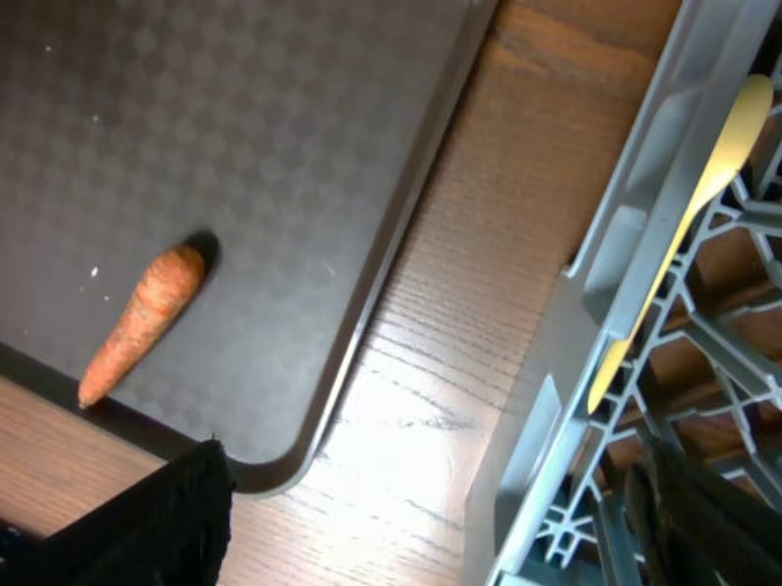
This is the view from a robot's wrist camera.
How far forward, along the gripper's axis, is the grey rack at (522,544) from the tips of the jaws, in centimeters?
6.0 cm
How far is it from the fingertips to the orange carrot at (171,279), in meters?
0.224 m
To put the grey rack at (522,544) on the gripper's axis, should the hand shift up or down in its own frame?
Down
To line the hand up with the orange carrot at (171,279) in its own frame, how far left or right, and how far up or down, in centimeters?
Left by 13.1 cm, down by 3.7 cm
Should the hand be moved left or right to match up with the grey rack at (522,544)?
Right
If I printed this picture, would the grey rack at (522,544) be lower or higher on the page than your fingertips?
Lower
